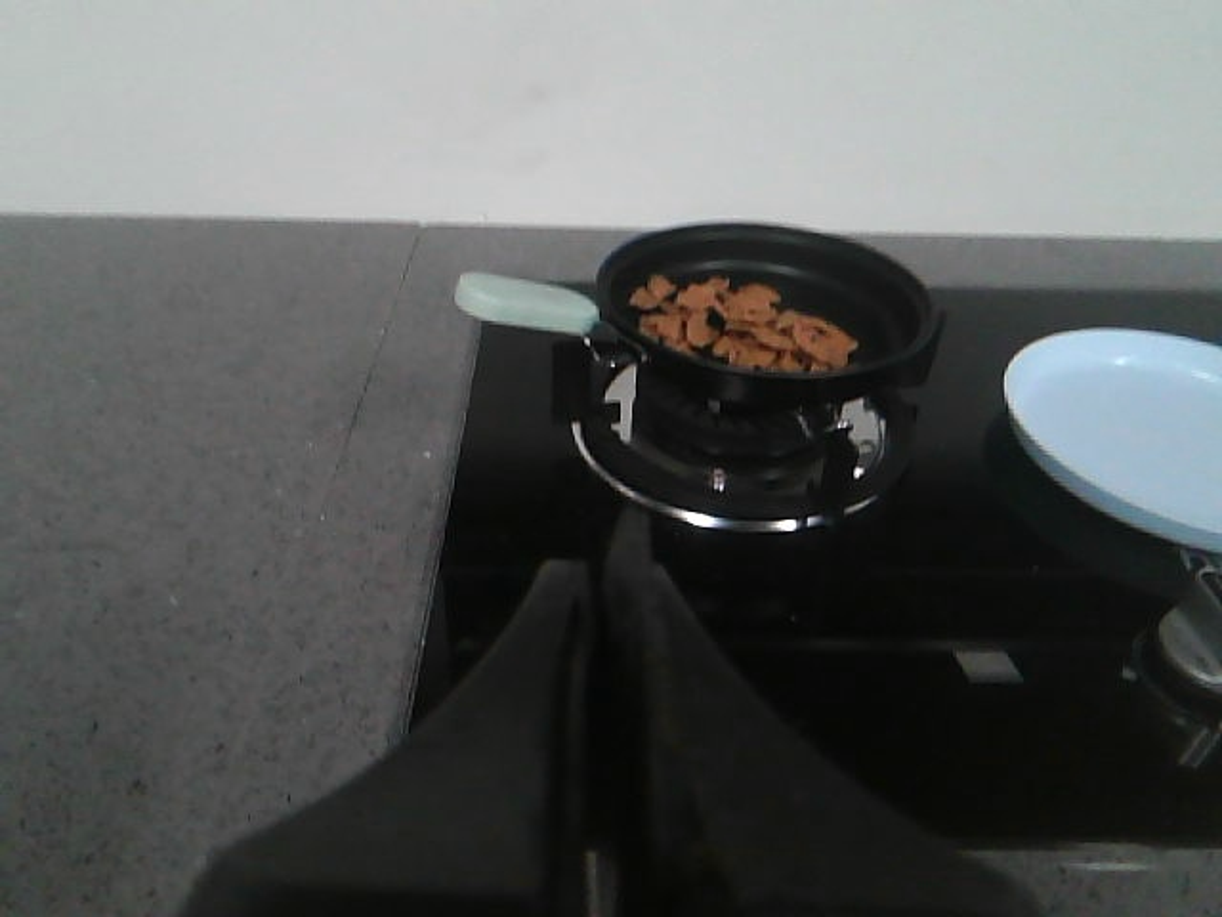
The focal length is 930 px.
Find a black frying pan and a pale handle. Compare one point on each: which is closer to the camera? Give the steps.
Black frying pan: at (833, 277), depth ≈ 50.7 cm
Pale handle: at (489, 297), depth ≈ 38.4 cm
Comparison: 38.4 < 50.7
Answer: pale handle
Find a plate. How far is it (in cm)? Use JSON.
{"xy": [1114, 405], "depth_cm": 53.8}
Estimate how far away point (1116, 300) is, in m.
0.66
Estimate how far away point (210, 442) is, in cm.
49.4
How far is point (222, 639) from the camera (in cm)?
38.8
